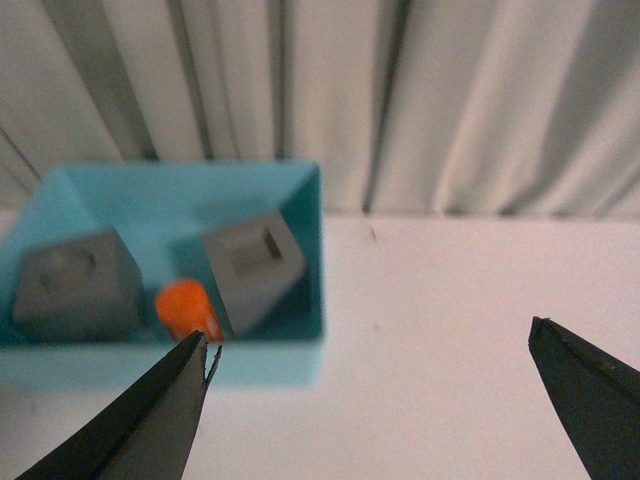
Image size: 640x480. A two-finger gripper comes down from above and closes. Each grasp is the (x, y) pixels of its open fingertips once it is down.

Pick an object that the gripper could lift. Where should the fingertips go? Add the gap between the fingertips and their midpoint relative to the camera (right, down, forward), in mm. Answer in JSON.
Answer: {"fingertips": [[256, 336], [311, 391]], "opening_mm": 70, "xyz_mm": [-32, 100, 338]}

